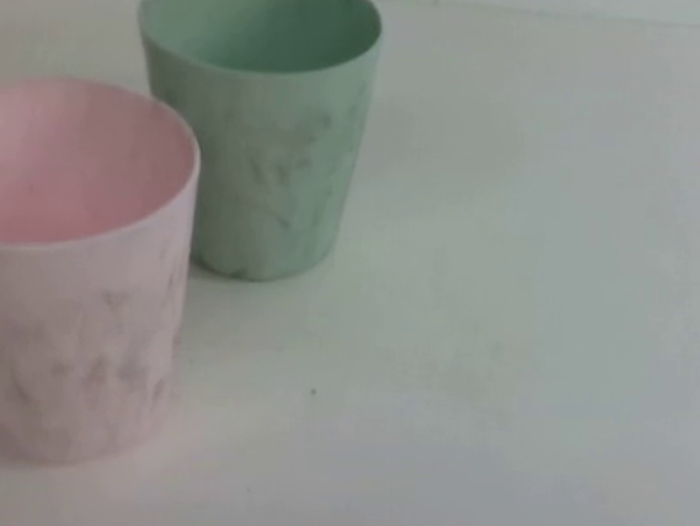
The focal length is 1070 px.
Find the real distance, not the image one, between the point at (556, 276) and the point at (22, 189). (in cm) Just the number.
Answer:
19.3
How far does the point at (2, 166) lie from the point of view of this shot? (in cm) Just the number.
Answer:
30.9
Which is nearest the camera out of the point at (556, 276) and the point at (121, 112)?
Answer:
point at (121, 112)
I'd like the distance from the camera to the point at (22, 189). (in cm) Just the number.
Answer:
31.5
How far into the scene is the point at (11, 182), counting from the camera? (in cm) Just the number.
Answer:
31.2
